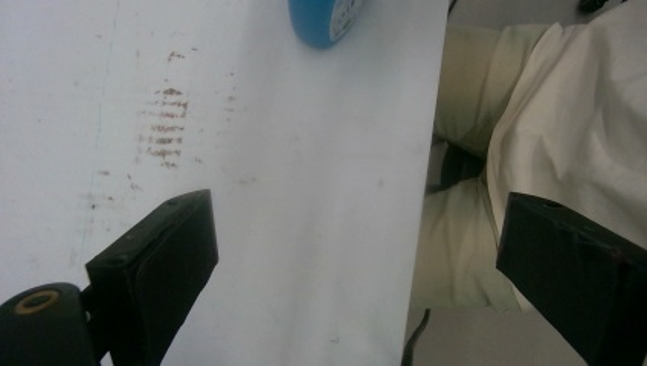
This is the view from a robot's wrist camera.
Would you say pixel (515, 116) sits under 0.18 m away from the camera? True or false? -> false
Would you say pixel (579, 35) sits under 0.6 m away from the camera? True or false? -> true
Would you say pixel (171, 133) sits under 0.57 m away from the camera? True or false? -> true
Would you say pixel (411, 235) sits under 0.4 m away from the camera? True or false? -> true
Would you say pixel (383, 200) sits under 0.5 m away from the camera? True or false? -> true
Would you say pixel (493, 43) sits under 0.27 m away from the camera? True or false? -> false
